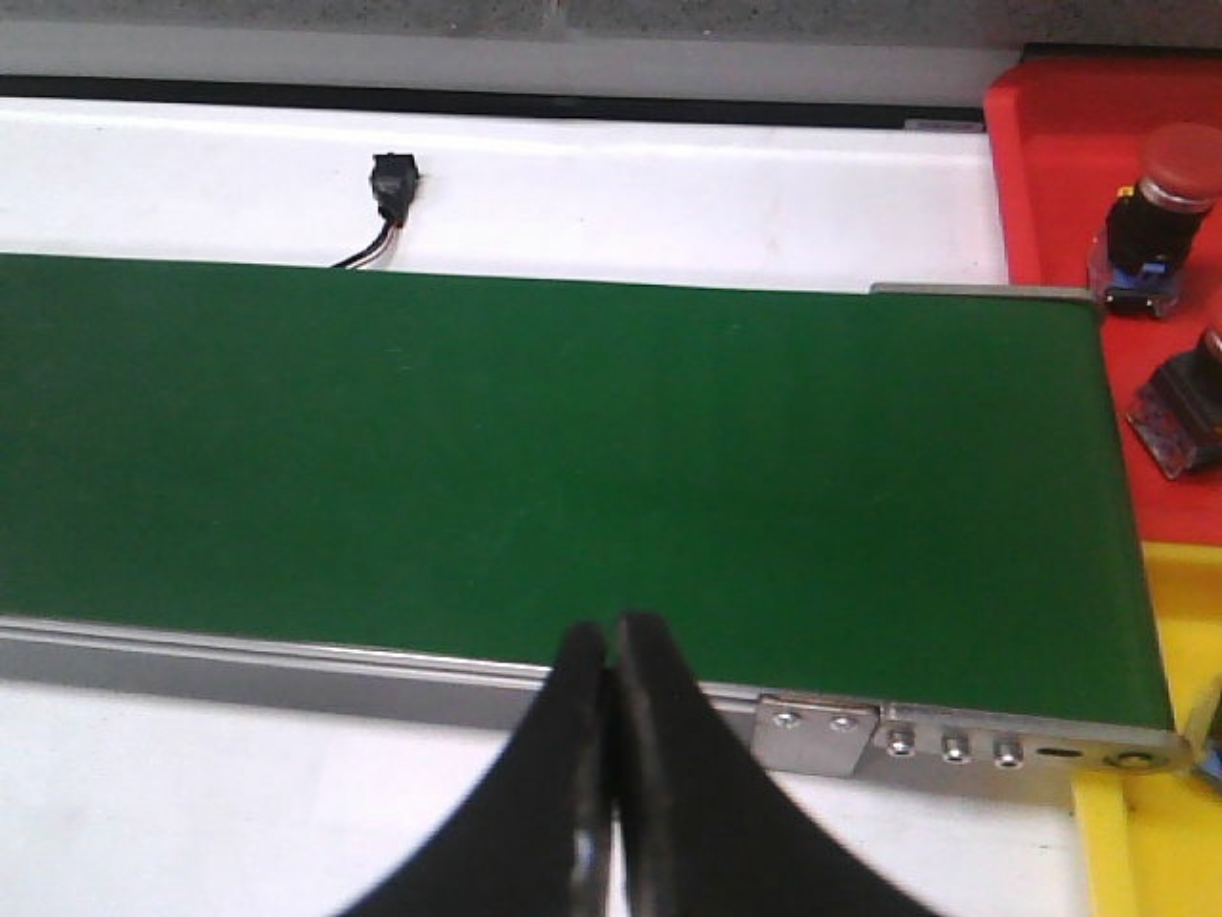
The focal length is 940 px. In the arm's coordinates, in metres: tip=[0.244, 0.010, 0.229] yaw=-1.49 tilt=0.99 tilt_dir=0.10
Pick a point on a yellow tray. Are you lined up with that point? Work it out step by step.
Yellow tray: pixel (1152, 830)
Where the gripper would land, going straight down: (650, 915)
Gap right in the image ≈ 0.159 m
Gap up in the image ≈ 0.031 m
Image right, in the arm's axes = (cos(yaw), sin(yaw)) = (cos(-1.49), sin(-1.49)) = (0.081, -0.997)
Image up, in the arm's axes = (-sin(yaw), cos(yaw)) = (0.997, 0.081)
Move = gap right × image right + gap up × image up = 0.159 × (0.081, -0.997) + 0.031 × (0.997, 0.081) = (0.044, -0.156) m
New position = tip + move = (0.244, 0.010) + (0.044, -0.156) = (0.288, -0.146) m
Length of the move = √(0.044² + (-0.156)²) = 0.162 m
Lined up (within 0.02 m)? 0.162 ≥ 0.02, so no
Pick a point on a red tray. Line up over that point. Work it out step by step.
Red tray: pixel (1072, 123)
Where the gripper would land, going straight down: (650, 915)
Gap right in the image ≈ 0.217 m
Gap up in the image ≈ 0.349 m
Image right, in the arm's axes = (cos(yaw), sin(yaw)) = (cos(-1.49), sin(-1.49)) = (0.081, -0.997)
Image up, in the arm's axes = (-sin(yaw), cos(yaw)) = (0.997, 0.081)
Move = gap right × image right + gap up × image up = 0.217 × (0.081, -0.997) + 0.349 × (0.997, 0.081) = (0.366, -0.188) m
New position = tip + move = (0.244, 0.010) + (0.366, -0.188) = (0.610, -0.178) m
Length of the move = √(0.366² + (-0.188)²) = 0.411 m
Lined up to begin with (within 0.02 m)? 0.411 ≥ 0.02, so no
